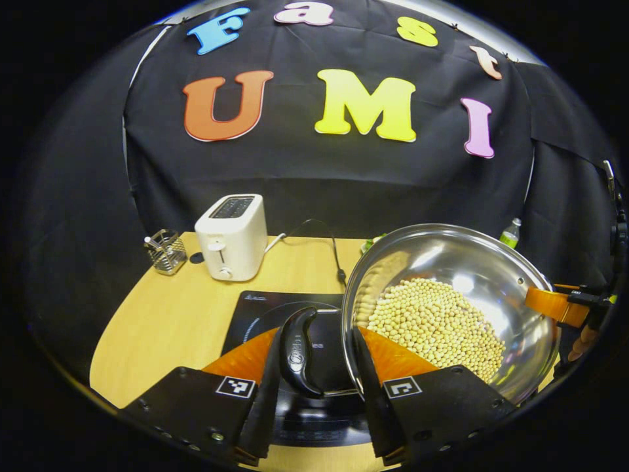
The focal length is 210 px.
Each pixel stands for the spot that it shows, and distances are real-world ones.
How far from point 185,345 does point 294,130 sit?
638mm

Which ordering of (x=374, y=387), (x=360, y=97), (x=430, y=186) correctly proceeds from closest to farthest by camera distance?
1. (x=374, y=387)
2. (x=360, y=97)
3. (x=430, y=186)

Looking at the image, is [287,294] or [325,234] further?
[325,234]

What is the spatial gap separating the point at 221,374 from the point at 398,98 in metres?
0.751

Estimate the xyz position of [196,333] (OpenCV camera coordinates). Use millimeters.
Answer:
(-214, 194, 292)

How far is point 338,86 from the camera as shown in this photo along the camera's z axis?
46.6 centimetres

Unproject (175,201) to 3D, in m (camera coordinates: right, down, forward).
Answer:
(-0.472, -0.134, 0.591)

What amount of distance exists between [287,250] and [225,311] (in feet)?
0.868

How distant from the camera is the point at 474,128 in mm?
476

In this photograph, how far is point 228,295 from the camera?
39.2 centimetres

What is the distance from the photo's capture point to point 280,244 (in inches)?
23.17

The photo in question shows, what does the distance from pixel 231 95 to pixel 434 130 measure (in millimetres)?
645

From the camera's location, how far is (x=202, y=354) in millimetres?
255

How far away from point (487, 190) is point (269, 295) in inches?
32.24

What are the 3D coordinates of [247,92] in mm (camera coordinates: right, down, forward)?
(-204, -475, 453)

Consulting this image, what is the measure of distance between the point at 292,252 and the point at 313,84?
559mm

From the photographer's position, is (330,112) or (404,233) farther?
(330,112)

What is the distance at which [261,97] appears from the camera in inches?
18.42

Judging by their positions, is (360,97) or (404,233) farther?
(360,97)

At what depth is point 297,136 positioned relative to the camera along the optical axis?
542 millimetres

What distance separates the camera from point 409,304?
0.209 metres

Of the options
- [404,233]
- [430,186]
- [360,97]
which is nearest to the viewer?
[404,233]

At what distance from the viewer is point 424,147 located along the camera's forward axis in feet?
1.824
